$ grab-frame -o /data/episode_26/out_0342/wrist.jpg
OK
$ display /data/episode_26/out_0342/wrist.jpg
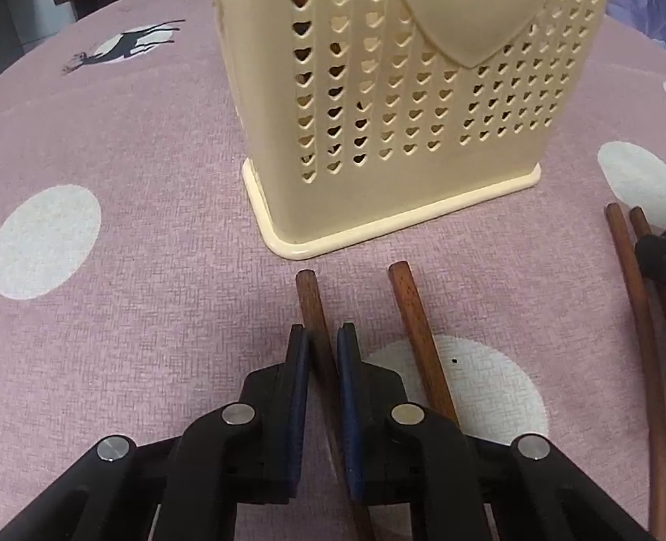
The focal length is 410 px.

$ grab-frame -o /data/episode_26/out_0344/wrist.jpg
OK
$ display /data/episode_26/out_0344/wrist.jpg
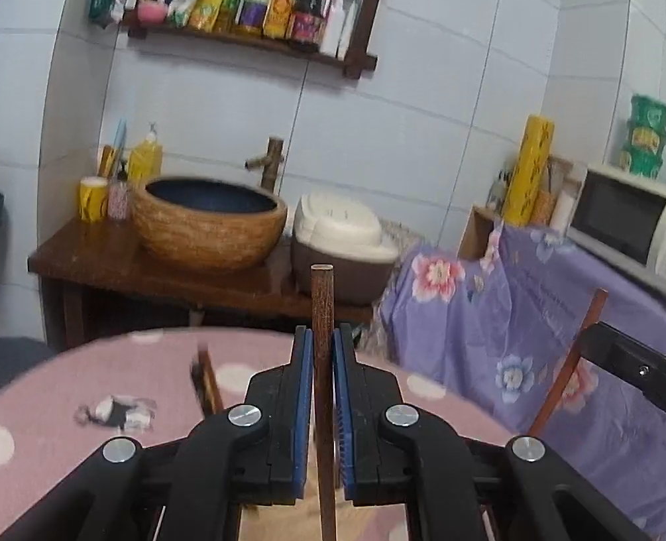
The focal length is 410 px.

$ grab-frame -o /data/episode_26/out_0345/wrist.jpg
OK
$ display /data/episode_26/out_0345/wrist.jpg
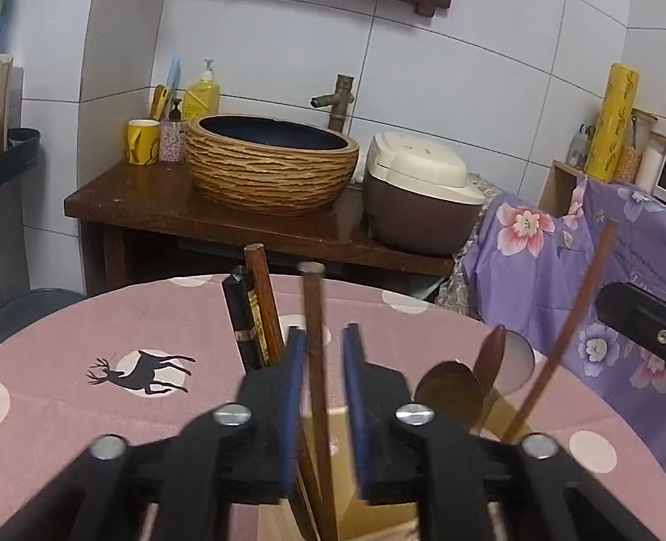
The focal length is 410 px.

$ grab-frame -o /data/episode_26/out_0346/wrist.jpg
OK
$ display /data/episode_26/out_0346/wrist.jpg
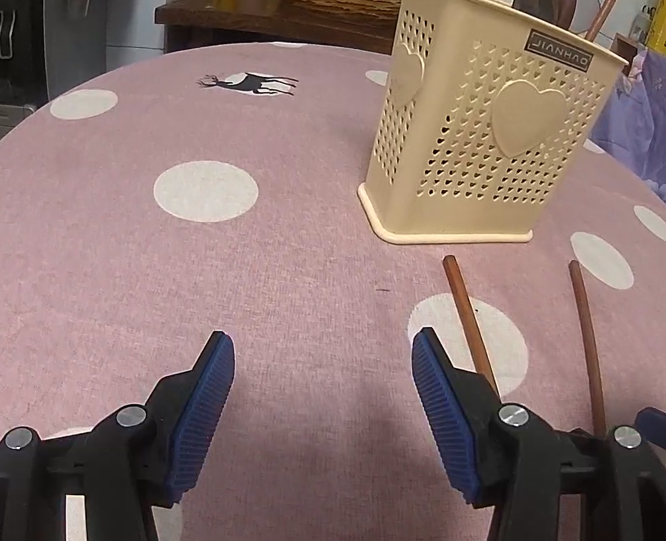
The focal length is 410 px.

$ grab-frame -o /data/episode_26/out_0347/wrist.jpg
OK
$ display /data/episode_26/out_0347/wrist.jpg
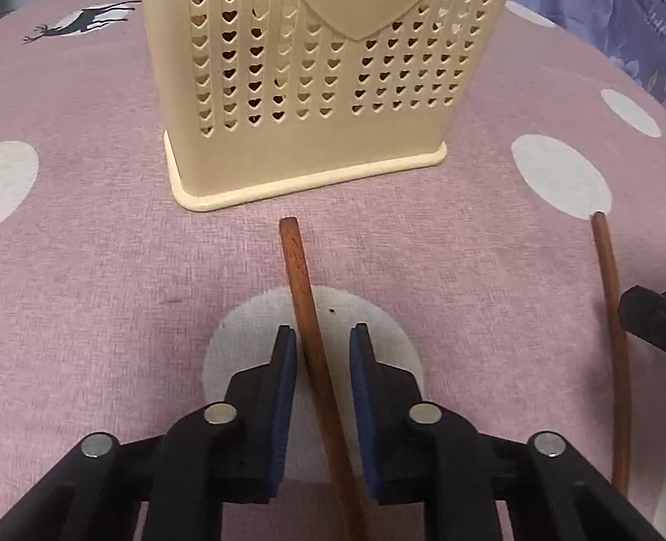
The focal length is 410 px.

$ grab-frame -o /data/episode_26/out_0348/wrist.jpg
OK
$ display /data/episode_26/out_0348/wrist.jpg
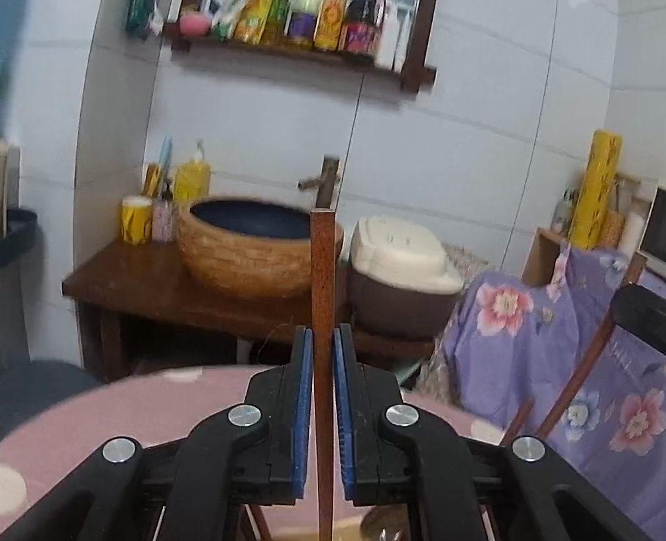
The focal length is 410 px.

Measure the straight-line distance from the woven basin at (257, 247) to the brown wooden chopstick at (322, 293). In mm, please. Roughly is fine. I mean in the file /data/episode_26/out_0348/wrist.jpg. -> It's about 654mm.
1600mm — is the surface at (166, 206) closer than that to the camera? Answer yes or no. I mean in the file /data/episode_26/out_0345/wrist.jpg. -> Yes.
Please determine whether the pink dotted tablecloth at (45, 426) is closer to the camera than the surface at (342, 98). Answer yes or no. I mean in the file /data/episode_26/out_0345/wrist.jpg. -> Yes.
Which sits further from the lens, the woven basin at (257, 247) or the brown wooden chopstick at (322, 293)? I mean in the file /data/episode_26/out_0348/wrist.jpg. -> That's the woven basin.
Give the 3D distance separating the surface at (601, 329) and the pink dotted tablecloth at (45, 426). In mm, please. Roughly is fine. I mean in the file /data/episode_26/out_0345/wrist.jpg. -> Roughly 1084mm.
